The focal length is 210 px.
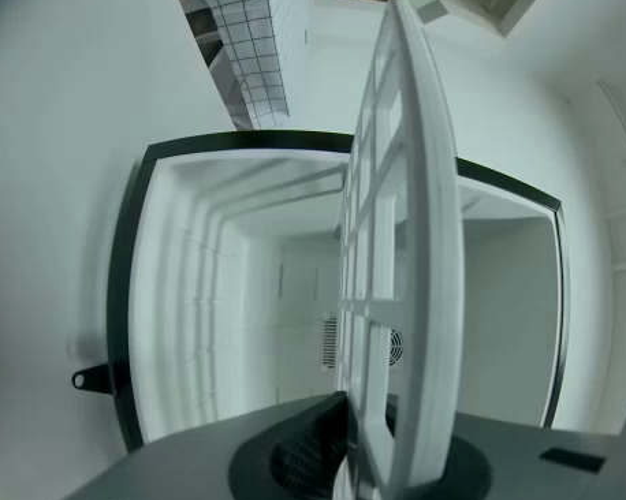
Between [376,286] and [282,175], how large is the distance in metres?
0.136

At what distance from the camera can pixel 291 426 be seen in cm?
6.3

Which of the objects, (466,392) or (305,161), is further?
(466,392)

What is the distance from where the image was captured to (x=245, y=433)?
0.058 meters

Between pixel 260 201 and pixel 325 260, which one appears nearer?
pixel 260 201

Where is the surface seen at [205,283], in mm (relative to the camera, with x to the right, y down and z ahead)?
(-129, 36, 237)

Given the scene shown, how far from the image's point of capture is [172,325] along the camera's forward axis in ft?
0.591

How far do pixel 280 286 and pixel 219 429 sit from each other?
0.253 metres

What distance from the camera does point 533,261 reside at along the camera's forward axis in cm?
16.6

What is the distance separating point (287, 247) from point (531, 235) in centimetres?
33.7

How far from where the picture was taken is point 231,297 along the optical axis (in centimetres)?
29.2

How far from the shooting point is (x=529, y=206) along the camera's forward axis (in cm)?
15.1

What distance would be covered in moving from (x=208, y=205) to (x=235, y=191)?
0.155ft

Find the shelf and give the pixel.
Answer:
(403, 254)

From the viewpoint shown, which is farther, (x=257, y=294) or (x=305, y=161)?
(x=257, y=294)

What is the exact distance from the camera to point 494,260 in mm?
227

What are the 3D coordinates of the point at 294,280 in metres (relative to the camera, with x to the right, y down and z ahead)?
(-0.028, 0.046, 0.311)

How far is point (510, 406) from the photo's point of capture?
13.7 cm

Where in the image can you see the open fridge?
(238, 295)
